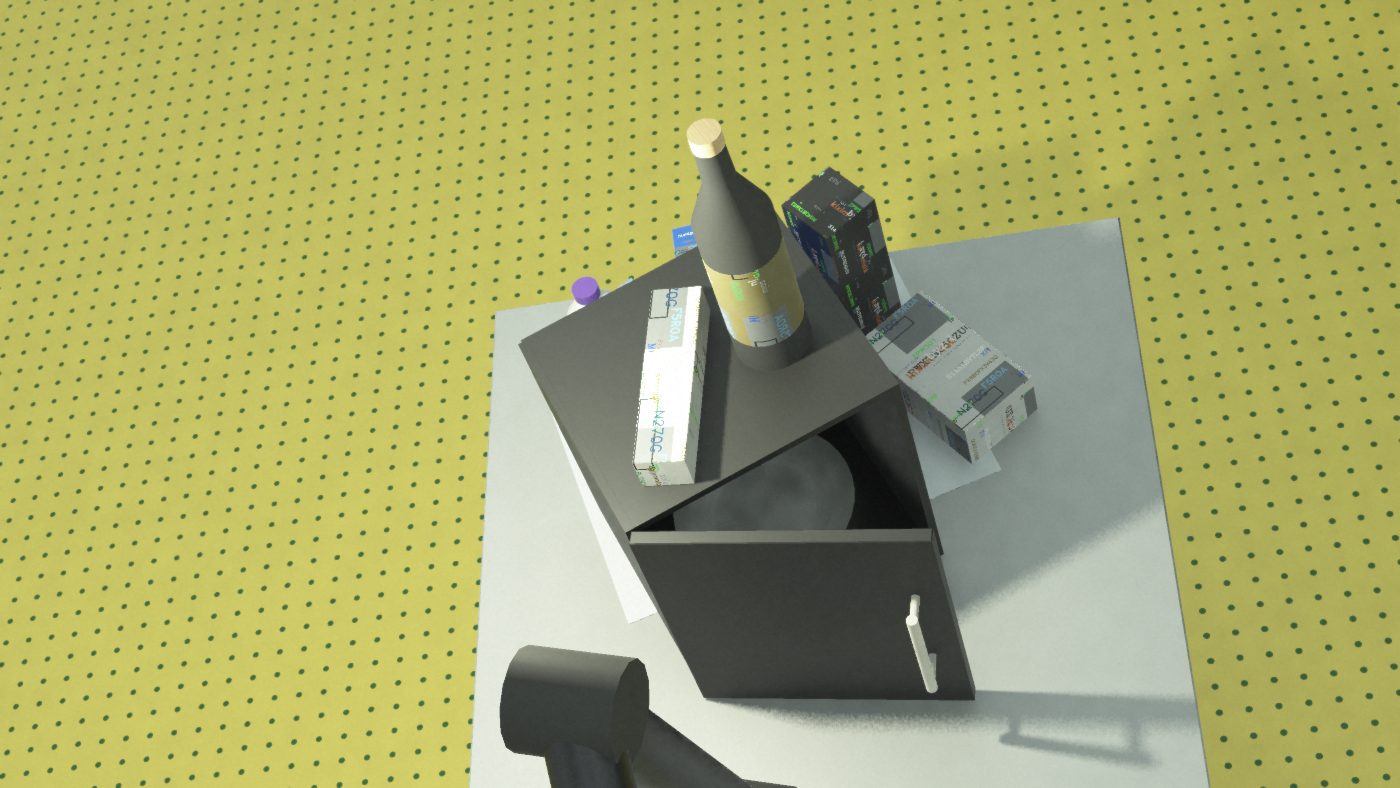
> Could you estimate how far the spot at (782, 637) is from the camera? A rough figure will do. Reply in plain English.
Roughly 2.1 m from the viewpoint.
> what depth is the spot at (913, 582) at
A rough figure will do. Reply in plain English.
Depth: 2.0 m.
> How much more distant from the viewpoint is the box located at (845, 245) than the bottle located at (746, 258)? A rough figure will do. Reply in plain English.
0.4 m more distance.
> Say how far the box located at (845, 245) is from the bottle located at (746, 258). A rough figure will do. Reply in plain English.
That's roughly 0.4 m.
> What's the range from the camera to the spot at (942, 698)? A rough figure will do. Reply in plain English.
Roughly 2.2 m from the viewpoint.
